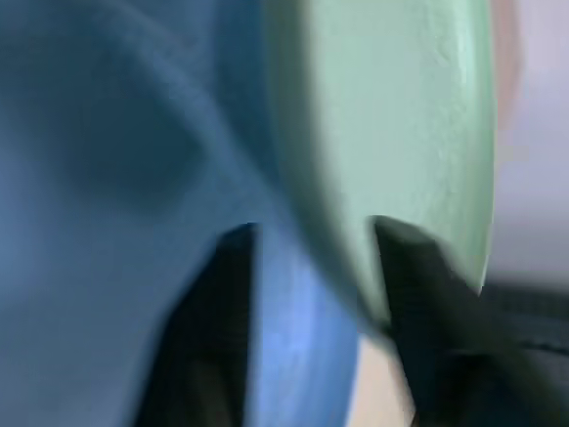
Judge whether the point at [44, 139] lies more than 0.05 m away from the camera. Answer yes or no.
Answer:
yes
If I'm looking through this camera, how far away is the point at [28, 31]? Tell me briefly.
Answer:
About 0.084 m from the camera.
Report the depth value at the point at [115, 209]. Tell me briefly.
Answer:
The depth is 0.104 m.
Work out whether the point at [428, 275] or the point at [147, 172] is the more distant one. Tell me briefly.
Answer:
It would be the point at [147, 172].
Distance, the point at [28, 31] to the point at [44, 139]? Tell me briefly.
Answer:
0.024 m
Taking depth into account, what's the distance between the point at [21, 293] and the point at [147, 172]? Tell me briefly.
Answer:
roughly 0.044 m
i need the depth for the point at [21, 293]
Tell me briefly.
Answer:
It's roughly 0.087 m from the lens.
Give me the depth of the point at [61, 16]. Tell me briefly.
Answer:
Approximately 0.089 m.
